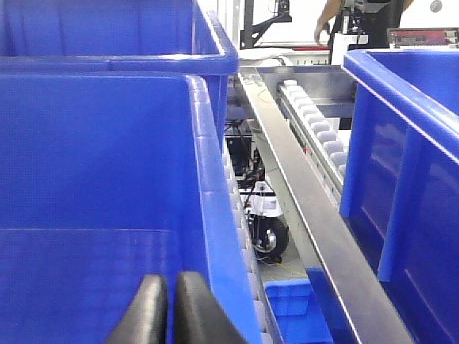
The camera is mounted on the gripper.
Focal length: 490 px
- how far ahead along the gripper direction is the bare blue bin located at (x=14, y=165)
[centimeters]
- 32.7 centimeters
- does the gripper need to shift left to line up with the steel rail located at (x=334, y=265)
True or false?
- false
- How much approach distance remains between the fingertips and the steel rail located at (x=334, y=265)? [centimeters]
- 24.0 centimeters
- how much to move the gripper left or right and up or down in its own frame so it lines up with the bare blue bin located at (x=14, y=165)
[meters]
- left by 0.139 meters, then down by 0.079 meters
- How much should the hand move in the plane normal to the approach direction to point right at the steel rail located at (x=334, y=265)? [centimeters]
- right by 13.3 centimeters, then down by 13.5 centimeters
